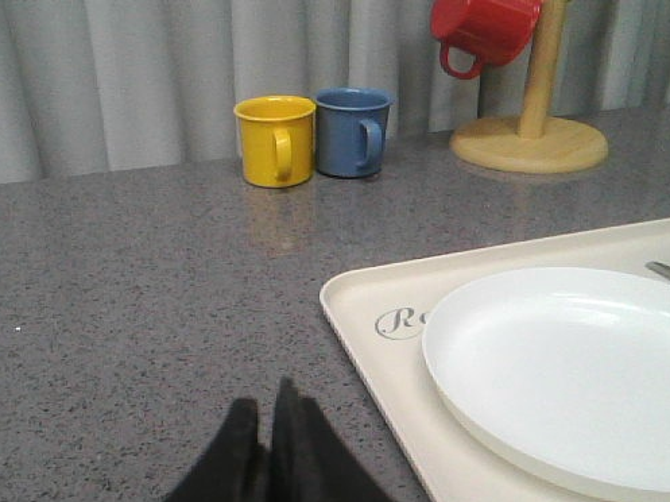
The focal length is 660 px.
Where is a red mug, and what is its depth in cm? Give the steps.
Position in the image: (494, 30)
Edges: (438, 39), (529, 39)
Apparent size = 529 - 438 = 91 px
Physical size ≈ 7.6 cm
Distance = focal length * physical size / apparent size = 660 * 7.6 / 91 = 55.1 cm
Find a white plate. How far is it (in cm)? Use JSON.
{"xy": [570, 370], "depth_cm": 36.2}
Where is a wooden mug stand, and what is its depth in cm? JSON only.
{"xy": [533, 142], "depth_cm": 65.9}
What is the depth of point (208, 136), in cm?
69.5
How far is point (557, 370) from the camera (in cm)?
36.2
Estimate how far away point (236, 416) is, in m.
0.110
